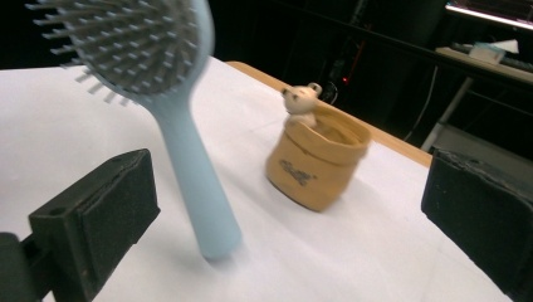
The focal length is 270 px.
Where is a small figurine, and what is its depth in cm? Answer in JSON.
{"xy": [301, 96], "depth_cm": 22.5}
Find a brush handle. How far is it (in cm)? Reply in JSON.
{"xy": [216, 230], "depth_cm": 17.8}
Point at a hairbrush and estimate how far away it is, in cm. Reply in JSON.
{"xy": [141, 44], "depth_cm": 13.4}
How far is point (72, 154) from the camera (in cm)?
25.5
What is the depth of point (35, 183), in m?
0.219
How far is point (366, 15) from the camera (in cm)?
147.9
